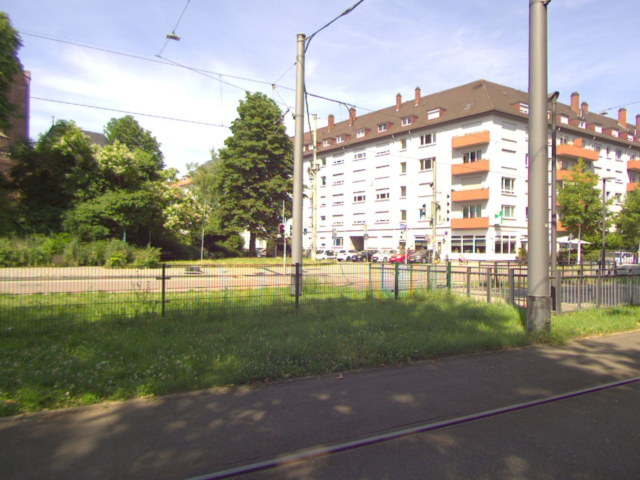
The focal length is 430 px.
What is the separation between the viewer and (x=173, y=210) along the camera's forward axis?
3224 centimetres

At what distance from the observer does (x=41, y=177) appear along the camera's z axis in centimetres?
3397

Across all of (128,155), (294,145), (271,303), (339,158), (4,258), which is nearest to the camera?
(271,303)

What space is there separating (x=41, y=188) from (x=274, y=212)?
19432 mm

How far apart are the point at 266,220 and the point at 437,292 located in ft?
108

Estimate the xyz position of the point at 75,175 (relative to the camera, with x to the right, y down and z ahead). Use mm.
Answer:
(-17171, -4340, 30959)

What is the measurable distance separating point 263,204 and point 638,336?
1415 inches

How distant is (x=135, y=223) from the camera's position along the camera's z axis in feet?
102

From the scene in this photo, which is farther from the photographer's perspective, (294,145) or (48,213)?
(48,213)

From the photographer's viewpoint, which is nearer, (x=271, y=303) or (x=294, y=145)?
(x=271, y=303)

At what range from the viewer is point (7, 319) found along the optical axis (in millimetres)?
7645

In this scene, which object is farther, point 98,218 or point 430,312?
point 98,218

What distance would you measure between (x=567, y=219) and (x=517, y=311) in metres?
33.8

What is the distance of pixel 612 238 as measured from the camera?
4699 centimetres

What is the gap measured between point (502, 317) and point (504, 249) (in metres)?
41.5

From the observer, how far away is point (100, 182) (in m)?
31.8

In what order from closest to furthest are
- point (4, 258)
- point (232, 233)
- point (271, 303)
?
point (271, 303) → point (4, 258) → point (232, 233)

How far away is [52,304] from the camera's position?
962 cm

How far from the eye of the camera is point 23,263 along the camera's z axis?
26157 millimetres

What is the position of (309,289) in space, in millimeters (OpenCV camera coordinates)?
(-310, 1467, 13192)

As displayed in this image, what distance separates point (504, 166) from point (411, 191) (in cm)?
1096

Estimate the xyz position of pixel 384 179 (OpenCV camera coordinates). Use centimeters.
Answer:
(836, -750, 5562)

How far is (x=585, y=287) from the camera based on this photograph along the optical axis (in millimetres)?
15008
